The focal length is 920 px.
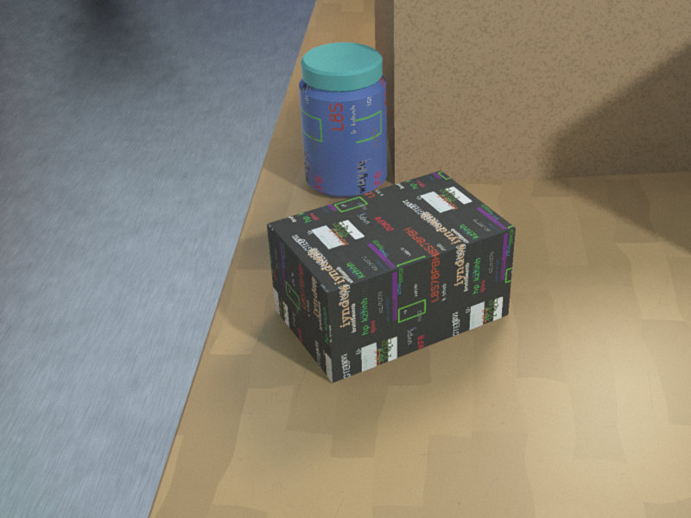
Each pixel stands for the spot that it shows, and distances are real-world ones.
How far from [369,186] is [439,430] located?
24.5 cm

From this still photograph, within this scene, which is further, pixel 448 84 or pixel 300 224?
pixel 448 84

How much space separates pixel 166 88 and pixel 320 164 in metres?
1.923

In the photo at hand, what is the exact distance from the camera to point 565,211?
665mm

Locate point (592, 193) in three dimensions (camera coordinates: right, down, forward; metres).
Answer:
(0.185, -0.049, 0.684)

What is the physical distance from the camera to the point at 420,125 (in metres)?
0.676

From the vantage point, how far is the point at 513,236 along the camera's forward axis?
1.752ft

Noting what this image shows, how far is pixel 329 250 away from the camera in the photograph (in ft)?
1.697

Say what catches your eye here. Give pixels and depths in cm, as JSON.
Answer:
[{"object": "jar", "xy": [344, 119], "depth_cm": 64.7}]

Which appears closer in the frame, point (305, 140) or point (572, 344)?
point (572, 344)

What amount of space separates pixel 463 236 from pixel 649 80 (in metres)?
0.235

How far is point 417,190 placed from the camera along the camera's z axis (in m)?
0.568

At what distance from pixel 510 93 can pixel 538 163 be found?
6.4 centimetres

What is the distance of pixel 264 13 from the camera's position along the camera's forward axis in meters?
2.950

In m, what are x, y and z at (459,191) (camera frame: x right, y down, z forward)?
(0.070, -0.042, 0.566)

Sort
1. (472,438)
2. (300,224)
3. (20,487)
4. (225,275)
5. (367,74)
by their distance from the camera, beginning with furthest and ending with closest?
(225,275)
(20,487)
(367,74)
(300,224)
(472,438)

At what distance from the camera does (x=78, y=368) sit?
1.561 meters

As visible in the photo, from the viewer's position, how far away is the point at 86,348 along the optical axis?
5.259 feet
